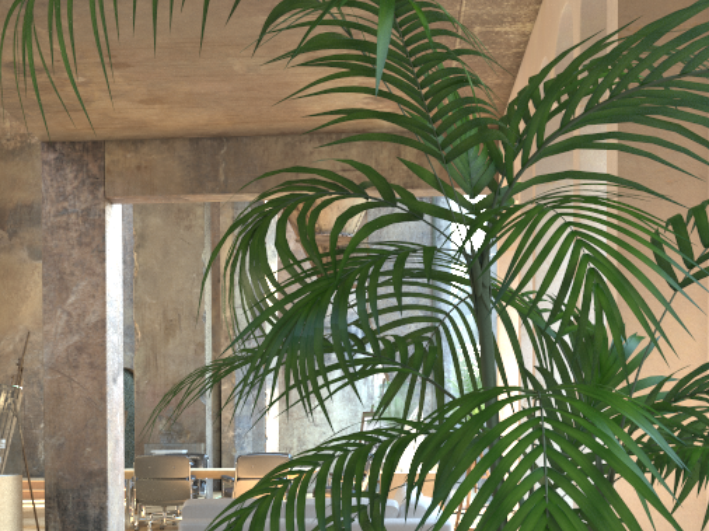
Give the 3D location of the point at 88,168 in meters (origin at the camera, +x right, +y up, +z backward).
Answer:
(-2.50, 0.90, -11.76)

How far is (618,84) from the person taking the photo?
1.85 metres

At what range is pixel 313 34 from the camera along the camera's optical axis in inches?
354

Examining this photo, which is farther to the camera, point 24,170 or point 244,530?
point 24,170

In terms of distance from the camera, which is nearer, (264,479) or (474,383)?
(264,479)

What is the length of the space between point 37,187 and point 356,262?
24606 mm

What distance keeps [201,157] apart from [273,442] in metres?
11.2

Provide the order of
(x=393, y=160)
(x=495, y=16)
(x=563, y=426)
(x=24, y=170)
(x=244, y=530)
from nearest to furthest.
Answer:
(x=563, y=426)
(x=244, y=530)
(x=495, y=16)
(x=393, y=160)
(x=24, y=170)

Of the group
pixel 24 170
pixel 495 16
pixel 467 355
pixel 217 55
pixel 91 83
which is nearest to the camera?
pixel 467 355

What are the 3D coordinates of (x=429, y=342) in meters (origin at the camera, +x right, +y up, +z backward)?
(0.15, -0.15, -2.46)

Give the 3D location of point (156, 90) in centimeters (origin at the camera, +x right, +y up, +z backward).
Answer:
(-160, 139, -1023)

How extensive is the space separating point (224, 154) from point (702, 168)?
6768mm

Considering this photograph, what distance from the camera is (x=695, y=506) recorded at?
210 inches

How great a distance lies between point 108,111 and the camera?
10.8m

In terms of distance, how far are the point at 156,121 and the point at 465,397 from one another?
32.2ft

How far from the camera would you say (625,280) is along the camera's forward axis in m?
1.58

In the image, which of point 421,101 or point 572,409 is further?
point 572,409

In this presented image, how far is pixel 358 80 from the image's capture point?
10095mm

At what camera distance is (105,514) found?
37.1ft

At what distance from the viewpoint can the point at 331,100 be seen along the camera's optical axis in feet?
34.9

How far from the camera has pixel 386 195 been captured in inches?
80.6

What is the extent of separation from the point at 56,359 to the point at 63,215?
136 centimetres

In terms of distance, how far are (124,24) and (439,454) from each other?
761 cm
